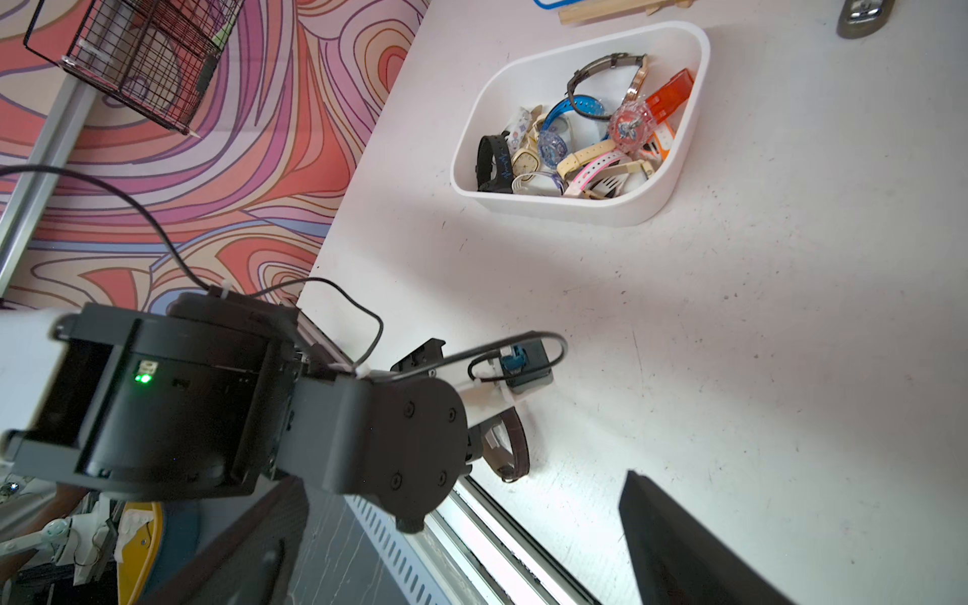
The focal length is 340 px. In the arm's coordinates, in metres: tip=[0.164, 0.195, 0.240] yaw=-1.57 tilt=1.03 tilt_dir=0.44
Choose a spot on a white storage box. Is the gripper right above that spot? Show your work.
White storage box: pixel (529, 82)
Going straight down, the gripper lands at: (639, 476)
Gap right in the image ≈ -0.040 m
Gap up in the image ≈ 0.403 m
Image right, in the arm's axes = (cos(yaw), sin(yaw)) = (cos(-1.57), sin(-1.57)) = (0.001, -1.000)
Image up, in the arm's axes = (-sin(yaw), cos(yaw)) = (1.000, 0.001)
Move = gap right × image right + gap up × image up = -0.040 × (0.001, -1.000) + 0.403 × (1.000, 0.001) = (0.403, 0.040) m
Goal = tip + move = (0.164, 0.195) + (0.403, 0.040) = (0.567, 0.235) m
Length of the move = √(0.403² + 0.040²) = 0.405 m
Lined up (within 0.02 m)? 0.405 ≥ 0.02, so no
